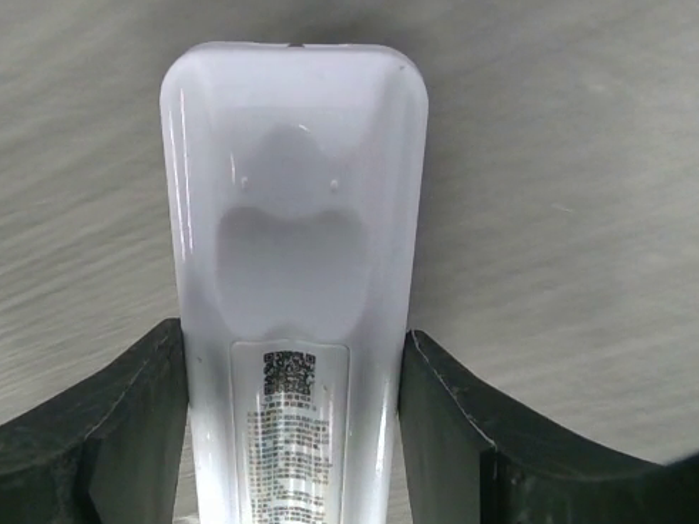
Question: How far is the spot at pixel (393, 88) from where the picture was taken (cm)? Roughly is fine.
Answer: 11

Question: Does the spot at pixel (110, 138) appear deeper in the image than the spot at pixel (242, 197)?
Answer: Yes.

Question: Say how much deeper the spot at pixel (96, 87) sits than the spot at pixel (403, 117). Give it in cm. Roughly is fine.
Answer: 5

